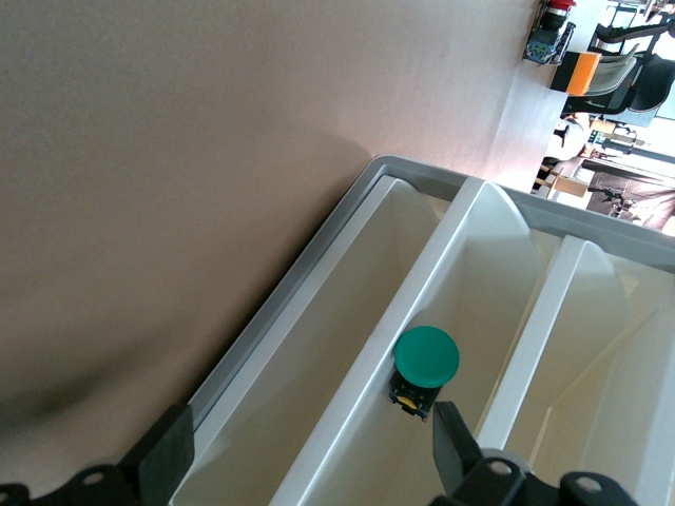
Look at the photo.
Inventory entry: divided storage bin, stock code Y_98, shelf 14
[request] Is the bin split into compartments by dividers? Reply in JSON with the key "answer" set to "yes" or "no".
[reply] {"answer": "yes"}
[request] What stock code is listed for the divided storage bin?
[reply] The stock code listed is Y_98.
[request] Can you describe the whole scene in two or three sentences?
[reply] A light-coloured bin with a grey rim and inner dividers sits on a pale tabletop, and a small item with a round green top is inside one of its compartments. Two black gripper fingers reach in from the bottom edge of the photo. At the top right, a few items stand at the far end of the table, with office chairs and a room beyond.
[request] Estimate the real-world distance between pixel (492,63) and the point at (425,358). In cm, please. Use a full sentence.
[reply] The vector from pixel (492,63) to the point at (425,358) has a length of 40.2 centimeters.
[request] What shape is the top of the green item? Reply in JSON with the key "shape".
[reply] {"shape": "round"}
